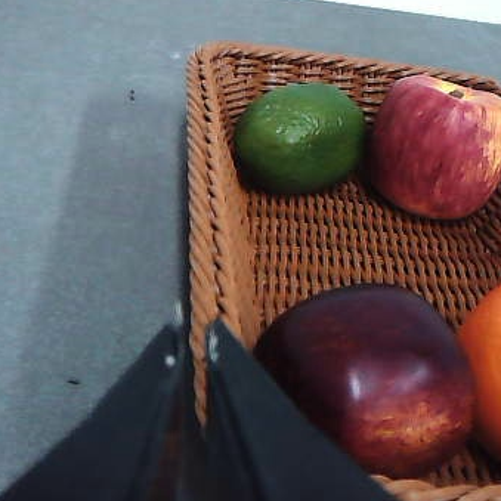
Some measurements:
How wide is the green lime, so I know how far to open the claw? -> approximately 7.0 centimetres
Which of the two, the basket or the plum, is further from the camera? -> the basket
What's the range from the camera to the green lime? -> approximately 33.5 centimetres
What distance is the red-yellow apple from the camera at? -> approximately 33.0 centimetres
